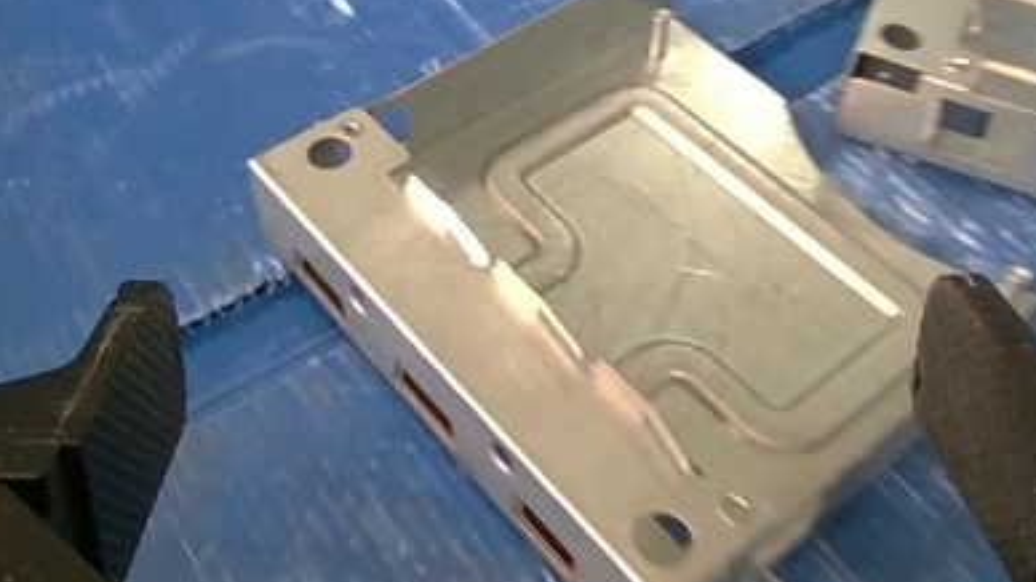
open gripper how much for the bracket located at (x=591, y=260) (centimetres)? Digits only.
11.7
